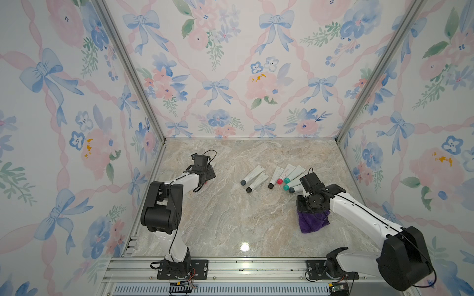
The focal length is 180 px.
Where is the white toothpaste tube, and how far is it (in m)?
(299, 169), 1.071 m
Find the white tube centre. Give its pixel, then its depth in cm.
(259, 169), 107.5 cm
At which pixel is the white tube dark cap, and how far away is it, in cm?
(263, 177), 103.5 cm
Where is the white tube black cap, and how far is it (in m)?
(271, 185), 0.987 m
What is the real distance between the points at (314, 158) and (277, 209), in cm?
43.1
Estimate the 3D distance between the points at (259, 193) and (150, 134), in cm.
74.3
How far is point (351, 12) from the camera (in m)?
0.74
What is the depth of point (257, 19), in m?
0.76
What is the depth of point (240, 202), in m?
0.95
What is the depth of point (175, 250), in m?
0.59
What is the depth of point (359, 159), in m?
1.06
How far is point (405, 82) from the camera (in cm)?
78.6
